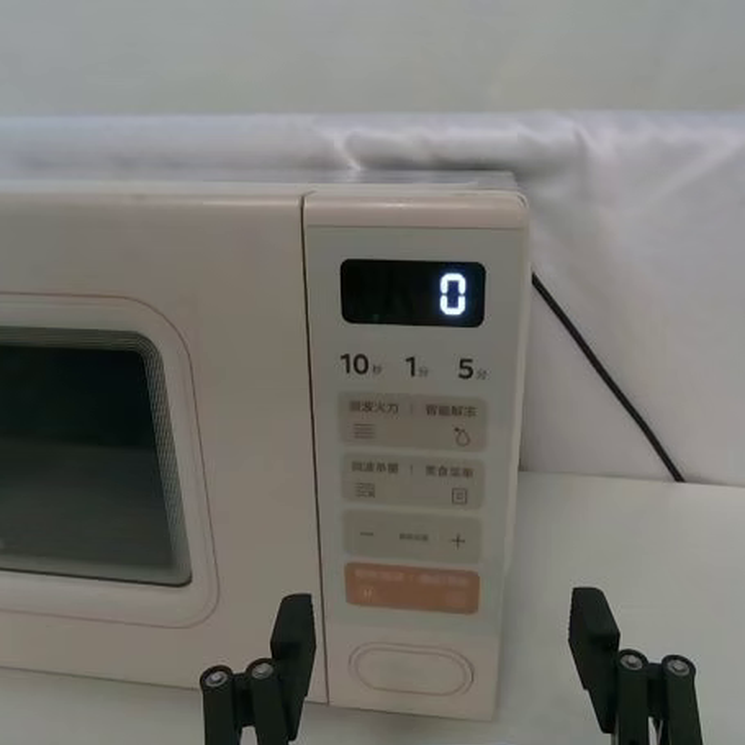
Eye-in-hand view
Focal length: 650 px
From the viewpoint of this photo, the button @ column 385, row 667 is 29.3 centimetres away.
